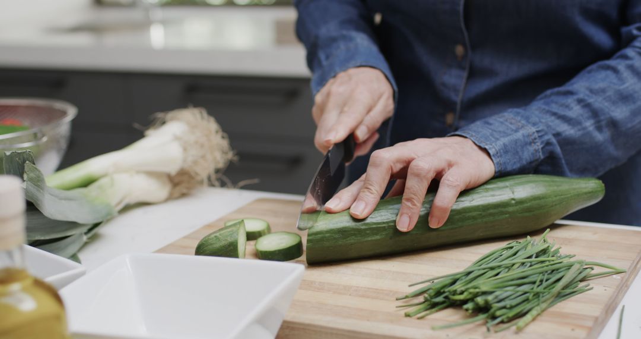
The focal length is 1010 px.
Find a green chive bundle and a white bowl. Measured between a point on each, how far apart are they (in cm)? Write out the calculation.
Green chive bundle: pixel (507, 285), depth: about 82.4 cm
White bowl: pixel (52, 267), depth: about 84.3 cm
Gap in the image plane: about 37.8 cm
Depth gap = 84.3 - 82.4 = 1.9 cm
Total distance = sqrt(gap in the image plane^2 + depth gap^2) = sqrt(37.8^2 + 1.9^2) = 37.8 cm
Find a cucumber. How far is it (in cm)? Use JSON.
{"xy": [463, 220], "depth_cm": 96.5}
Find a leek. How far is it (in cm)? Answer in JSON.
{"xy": [161, 153], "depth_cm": 114.3}
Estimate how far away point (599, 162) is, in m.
1.08
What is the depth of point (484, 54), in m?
1.16
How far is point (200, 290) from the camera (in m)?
0.80
